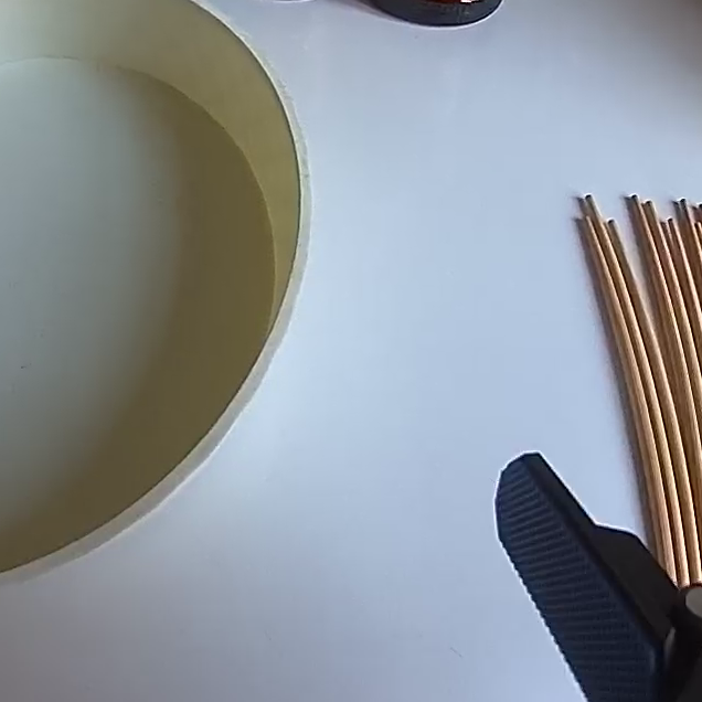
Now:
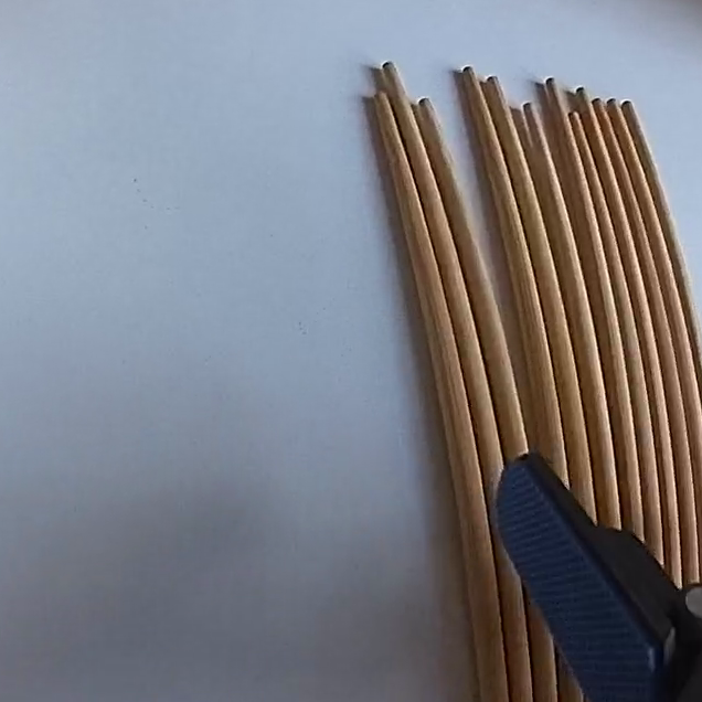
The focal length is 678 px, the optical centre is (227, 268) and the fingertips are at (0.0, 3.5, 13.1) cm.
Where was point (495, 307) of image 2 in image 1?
[664, 377]
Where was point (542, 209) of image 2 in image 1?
[683, 299]
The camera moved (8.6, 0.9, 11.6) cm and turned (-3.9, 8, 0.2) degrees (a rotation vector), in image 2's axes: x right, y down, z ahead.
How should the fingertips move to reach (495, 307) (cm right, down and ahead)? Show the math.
Match in image 1: (664, 377)
Lens distortion: too large to triangulate
Depth ≈ 17.7 cm
Right of the camera ≈ 7.4 cm
Down from the camera ≈ 1.1 cm
Offset = (right, down, depth) - fingertips = (7.4, 1.1, 17.7) - (0.0, 3.5, 13.1) = (7.4, -2.4, 4.6) cm
Between the fingers? no
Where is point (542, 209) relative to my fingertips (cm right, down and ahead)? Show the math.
Match in image 1: (683, 299)
Lens distortion: too large to triangulate
Depth ≈ 19.6 cm
Right of the camera ≈ 9.9 cm
Down from the camera ≈ -1.9 cm
Offset = (right, down, depth) - fingertips = (9.9, -1.9, 19.6) - (0.0, 3.5, 13.1) = (9.9, -5.4, 6.5) cm
Between the fingers? no
